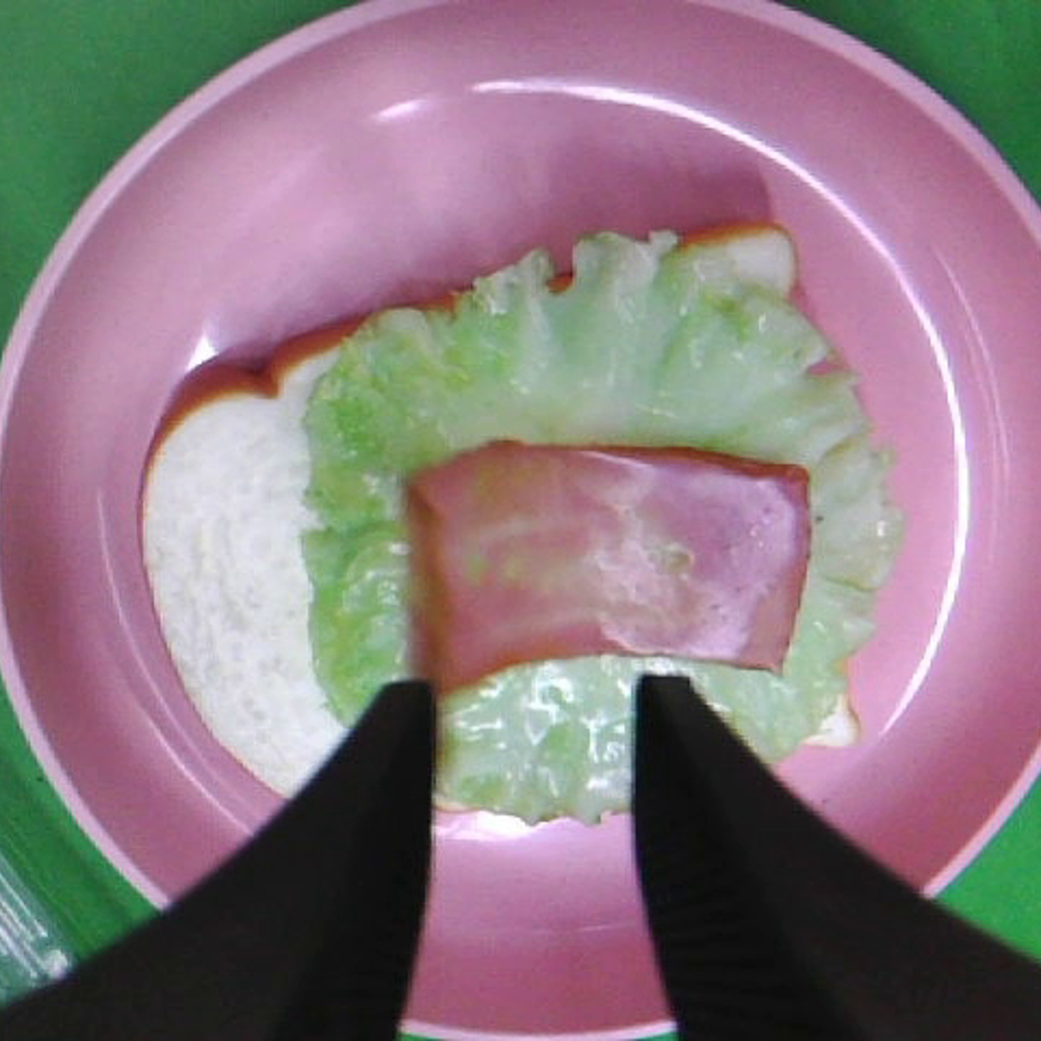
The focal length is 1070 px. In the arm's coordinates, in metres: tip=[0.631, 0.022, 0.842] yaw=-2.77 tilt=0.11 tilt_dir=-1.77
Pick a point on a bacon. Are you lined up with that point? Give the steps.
Bacon: at (554, 551)
Going straight down, the gripper lands at: (494, 537)
Gap right in the picture: about 0.012 m
Gap up in the picture: about -0.002 m
Picture right, in the arm's axes = (cos(yaw), sin(yaw)) = (cos(-2.77), sin(-2.77)) = (-0.932, -0.363)
Picture up, in the arm's axes = (-sin(yaw), cos(yaw)) = (0.363, -0.932)
Move = gap right * picture right + gap up * picture up = 0.012 * (-0.932, -0.363) + (-0.002) * (0.363, -0.932) = (-0.012, -0.002) m
Goal = tip + move = (0.631, 0.022) + (-0.012, -0.002) = (0.619, 0.020) m
Distance to move = sqrt((-0.012)^2 + (-0.002)^2) = 0.012 m
Lined up (within 0.02 m)? 0.012 < 0.02, so yes
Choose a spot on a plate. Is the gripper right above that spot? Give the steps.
Plate: at (384, 157)
Going straight down, the gripper lands at: (494, 537)
Gap right in the picture: about -0.020 m
Gap up in the picture: about 0.066 m
Picture right, in the arm's axes = (cos(yaw), sin(yaw)) = (cos(-2.77), sin(-2.77)) = (-0.932, -0.363)
Picture up, in the arm's axes = (-sin(yaw), cos(yaw)) = (0.363, -0.932)
Move = gap right * picture right + gap up * picture up = -0.020 * (-0.932, -0.363) + 0.066 * (0.363, -0.932) = (0.043, -0.054) m
Goal = tip + move = (0.631, 0.022) + (0.043, -0.054) = (0.674, -0.032) m
Distance to move = sqrt(0.043^2 + (-0.054)^2) = 0.069 m
Lined up (within 0.02 m)? 0.069 >= 0.02, so no
